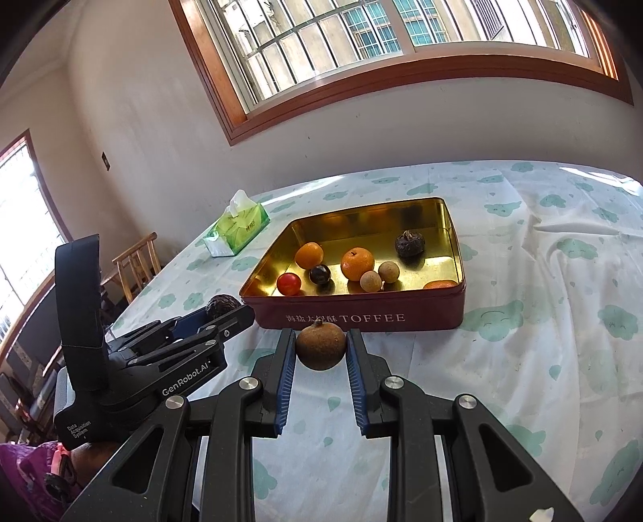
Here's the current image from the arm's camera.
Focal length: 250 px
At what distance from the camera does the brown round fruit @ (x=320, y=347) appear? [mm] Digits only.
108

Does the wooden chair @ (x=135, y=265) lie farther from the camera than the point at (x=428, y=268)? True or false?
True

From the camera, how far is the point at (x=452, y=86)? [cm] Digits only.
43.8

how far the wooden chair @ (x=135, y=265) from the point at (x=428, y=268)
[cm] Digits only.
147.4

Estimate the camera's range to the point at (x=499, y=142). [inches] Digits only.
18.5

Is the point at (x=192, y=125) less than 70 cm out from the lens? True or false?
False

